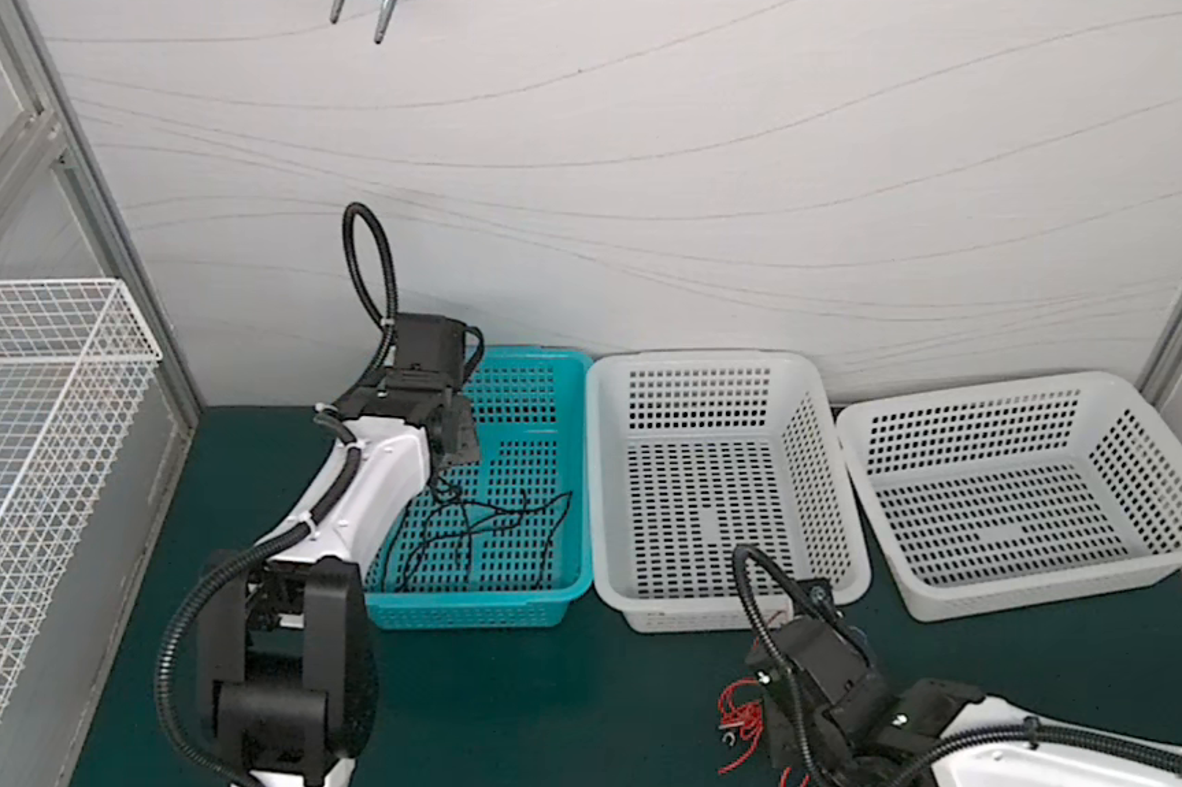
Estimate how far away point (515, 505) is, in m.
1.15
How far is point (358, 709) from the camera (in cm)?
61.6
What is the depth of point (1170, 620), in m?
1.04
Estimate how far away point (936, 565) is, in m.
1.01
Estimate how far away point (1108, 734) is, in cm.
56.5
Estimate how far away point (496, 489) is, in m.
1.16
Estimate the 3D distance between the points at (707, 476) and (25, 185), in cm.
65.1
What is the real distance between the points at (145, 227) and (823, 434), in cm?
76.5
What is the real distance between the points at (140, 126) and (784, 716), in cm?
84.8
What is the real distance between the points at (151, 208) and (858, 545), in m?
0.81
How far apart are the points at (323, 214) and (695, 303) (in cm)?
42.9
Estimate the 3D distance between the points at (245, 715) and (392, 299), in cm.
38.7
